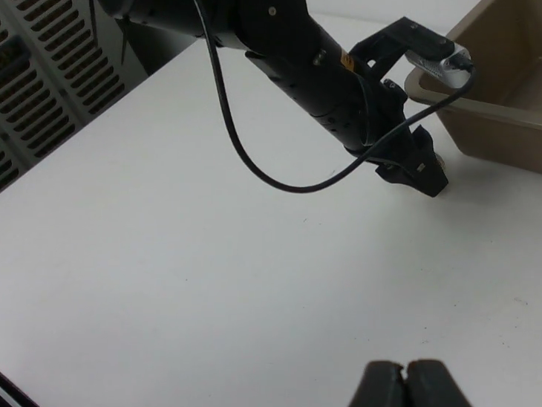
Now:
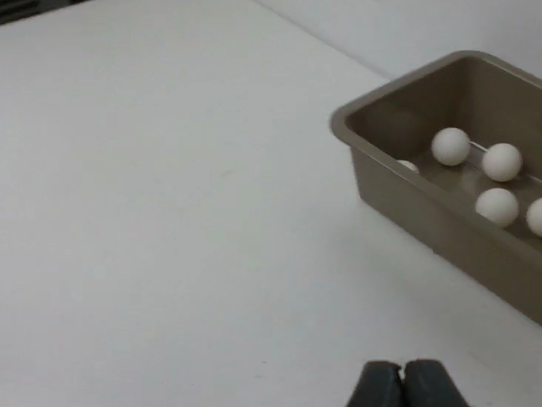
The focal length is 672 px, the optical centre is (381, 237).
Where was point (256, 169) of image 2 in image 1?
hidden
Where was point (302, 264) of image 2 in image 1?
[429, 233]
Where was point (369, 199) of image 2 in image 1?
[469, 151]
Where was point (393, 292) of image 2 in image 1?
[525, 230]
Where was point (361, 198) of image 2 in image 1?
[463, 153]
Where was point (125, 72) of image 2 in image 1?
[215, 121]
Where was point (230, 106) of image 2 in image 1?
hidden
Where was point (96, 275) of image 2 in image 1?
[252, 305]
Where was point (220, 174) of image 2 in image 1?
[327, 179]
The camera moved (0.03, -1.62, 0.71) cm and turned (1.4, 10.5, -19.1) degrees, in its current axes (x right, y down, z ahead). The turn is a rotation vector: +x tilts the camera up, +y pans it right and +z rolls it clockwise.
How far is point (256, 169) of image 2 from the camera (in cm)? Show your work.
Same point in image 1: hidden, so can't triangulate
Depth: about 68.8 cm
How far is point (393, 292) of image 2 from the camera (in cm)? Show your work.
Same point in image 1: (525, 230)
Lens distortion: small
With the camera's turn undone = (525, 230) rotated by (-1.4, -10.5, 19.1) degrees = (394, 273)
Disparity in y = 273 - 292 = -19 px
Pixels from centre = 273 - 237 = 36 px
Depth = (focal length * move down - pixels from centre * move ahead) / disparity = (672 * (-1.62) - 36 * 0.71) / (-19) = (-1088.64 - 25.56) / (-19) = -1114.2 / (-19) = 58.6 cm
